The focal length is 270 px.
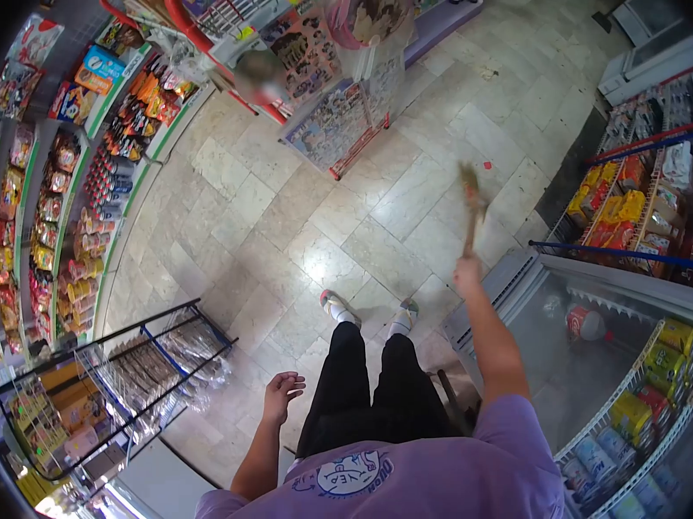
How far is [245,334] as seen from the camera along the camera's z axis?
4.374 ft

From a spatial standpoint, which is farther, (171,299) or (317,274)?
(171,299)

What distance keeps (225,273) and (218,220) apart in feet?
0.943

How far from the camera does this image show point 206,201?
1292 millimetres

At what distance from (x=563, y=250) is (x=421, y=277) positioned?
0.676 meters

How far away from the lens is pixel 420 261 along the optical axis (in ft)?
3.936

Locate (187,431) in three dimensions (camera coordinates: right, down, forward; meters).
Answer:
(-1.312, 1.383, 1.533)

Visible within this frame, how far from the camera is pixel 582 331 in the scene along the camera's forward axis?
2.182ft

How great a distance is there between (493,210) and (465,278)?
754 millimetres

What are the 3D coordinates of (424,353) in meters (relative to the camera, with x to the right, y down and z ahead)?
(0.395, 0.479, 1.259)

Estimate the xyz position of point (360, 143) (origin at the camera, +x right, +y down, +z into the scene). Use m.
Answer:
(0.053, -0.477, 1.020)

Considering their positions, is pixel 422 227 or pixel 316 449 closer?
pixel 316 449

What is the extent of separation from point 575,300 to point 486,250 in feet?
1.616

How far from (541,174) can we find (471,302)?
3.514 ft

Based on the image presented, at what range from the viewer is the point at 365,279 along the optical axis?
1.226 metres

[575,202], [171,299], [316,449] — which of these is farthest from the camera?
[171,299]

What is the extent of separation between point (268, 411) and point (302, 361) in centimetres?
88.9

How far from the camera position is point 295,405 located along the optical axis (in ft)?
4.540

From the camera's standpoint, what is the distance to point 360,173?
46.76 inches

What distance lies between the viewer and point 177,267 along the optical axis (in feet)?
4.474

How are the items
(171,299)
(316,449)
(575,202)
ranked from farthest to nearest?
(171,299)
(575,202)
(316,449)

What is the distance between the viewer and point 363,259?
4.024ft
